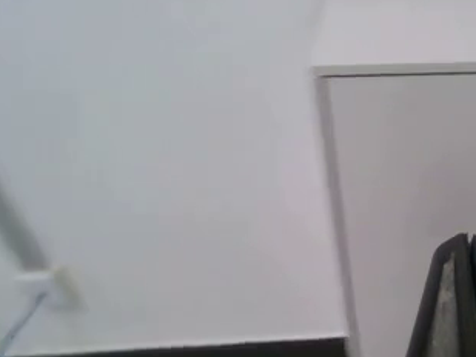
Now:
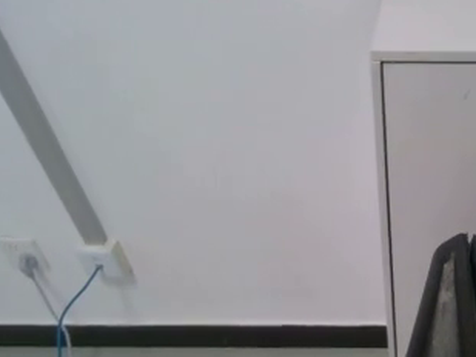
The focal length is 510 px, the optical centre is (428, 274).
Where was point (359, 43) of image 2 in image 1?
[304, 54]
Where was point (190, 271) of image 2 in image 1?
[142, 293]
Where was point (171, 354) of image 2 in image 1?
out of view
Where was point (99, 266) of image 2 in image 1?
[43, 294]
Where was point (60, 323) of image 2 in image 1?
[2, 356]
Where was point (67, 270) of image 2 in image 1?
[7, 299]
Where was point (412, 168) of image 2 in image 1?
[361, 182]
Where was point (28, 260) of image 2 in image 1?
out of view
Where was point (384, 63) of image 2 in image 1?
[325, 78]
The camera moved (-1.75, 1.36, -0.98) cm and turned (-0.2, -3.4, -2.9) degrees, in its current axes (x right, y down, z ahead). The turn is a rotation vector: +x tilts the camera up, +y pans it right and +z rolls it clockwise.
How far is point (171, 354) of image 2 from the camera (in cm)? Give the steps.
Match in image 1: out of view, so can't triangulate
Depth: about 123.0 cm
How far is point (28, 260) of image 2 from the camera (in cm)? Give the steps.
Match in image 1: out of view, so can't triangulate
Depth: about 106.7 cm
